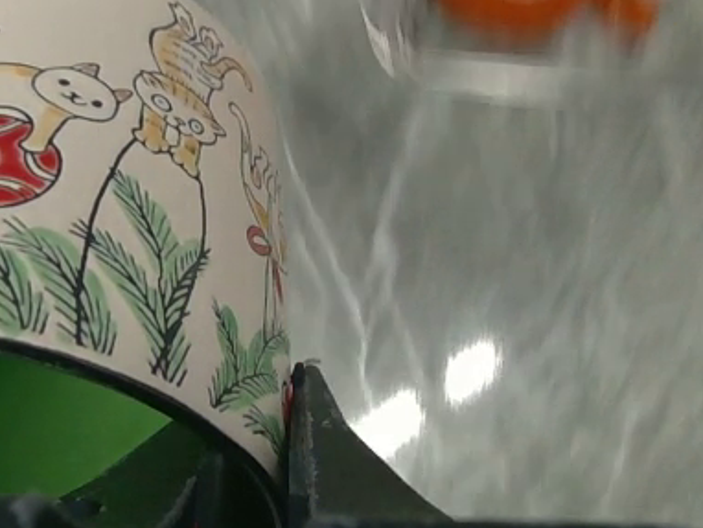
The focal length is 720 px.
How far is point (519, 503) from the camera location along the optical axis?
0.396 meters

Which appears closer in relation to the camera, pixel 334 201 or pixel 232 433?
pixel 232 433

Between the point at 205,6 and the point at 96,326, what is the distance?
0.322m

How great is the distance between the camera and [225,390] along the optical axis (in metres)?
0.097

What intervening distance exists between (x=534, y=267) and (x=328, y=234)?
108 millimetres

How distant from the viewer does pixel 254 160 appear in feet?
0.439

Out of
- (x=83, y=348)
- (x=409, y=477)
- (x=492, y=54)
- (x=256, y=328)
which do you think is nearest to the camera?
(x=83, y=348)

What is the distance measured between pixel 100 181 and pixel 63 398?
0.071m

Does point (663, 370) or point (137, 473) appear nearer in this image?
point (137, 473)

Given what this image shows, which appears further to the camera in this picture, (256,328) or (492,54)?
(492,54)

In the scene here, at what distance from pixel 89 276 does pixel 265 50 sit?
30.6cm

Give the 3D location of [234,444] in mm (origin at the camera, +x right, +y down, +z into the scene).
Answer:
(-16, 24, 94)

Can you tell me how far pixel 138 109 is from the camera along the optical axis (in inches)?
4.44

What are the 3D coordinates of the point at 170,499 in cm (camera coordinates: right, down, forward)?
(-2.0, 2.6, 7.6)

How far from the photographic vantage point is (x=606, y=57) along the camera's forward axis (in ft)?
1.197

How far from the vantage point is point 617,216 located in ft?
1.227

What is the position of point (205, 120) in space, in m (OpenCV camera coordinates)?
(-0.026, -0.025, 0.125)

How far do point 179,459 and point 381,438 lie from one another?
31.5 centimetres

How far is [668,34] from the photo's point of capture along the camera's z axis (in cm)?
36.2

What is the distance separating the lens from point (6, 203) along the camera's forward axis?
88mm

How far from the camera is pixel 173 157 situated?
11.2 cm

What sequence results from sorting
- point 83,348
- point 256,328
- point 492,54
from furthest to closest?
point 492,54
point 256,328
point 83,348

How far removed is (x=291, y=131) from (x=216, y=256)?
0.277 meters
